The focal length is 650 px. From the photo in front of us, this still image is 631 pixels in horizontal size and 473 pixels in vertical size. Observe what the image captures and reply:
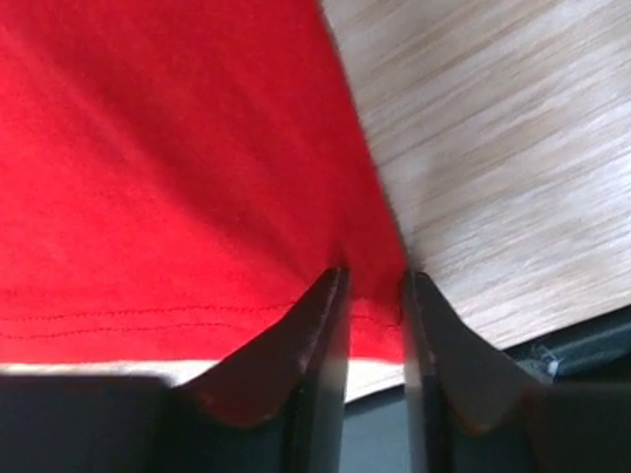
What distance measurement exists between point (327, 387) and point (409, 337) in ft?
0.097

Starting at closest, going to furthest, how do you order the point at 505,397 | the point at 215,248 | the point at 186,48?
the point at 505,397 → the point at 186,48 → the point at 215,248

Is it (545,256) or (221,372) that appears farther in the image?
(545,256)

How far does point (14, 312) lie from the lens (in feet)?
0.584

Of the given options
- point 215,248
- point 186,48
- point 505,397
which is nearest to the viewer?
point 505,397

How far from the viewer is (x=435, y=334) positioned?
10.4cm

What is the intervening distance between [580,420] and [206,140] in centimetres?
10.5

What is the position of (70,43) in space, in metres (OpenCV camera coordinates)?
(-0.043, -0.034, 0.119)

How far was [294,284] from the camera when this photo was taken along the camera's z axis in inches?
5.89

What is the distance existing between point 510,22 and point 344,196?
1.85 inches

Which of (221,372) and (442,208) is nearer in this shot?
(221,372)

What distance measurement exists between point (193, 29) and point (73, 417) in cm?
8.9

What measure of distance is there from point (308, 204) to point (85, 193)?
49 millimetres

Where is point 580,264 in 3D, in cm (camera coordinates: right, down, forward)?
(5.6, 0.6, 13.3)

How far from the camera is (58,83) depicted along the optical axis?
0.125 m

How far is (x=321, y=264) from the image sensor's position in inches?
5.67

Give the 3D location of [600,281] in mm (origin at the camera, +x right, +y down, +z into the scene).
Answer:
(62, 10, 135)

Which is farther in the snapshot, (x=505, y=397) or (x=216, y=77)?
(x=216, y=77)

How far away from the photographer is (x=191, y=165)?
0.132 meters

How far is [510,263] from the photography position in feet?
0.448

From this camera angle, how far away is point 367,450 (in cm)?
19.5

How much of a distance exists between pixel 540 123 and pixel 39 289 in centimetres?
12.7

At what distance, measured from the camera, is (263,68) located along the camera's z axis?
114mm
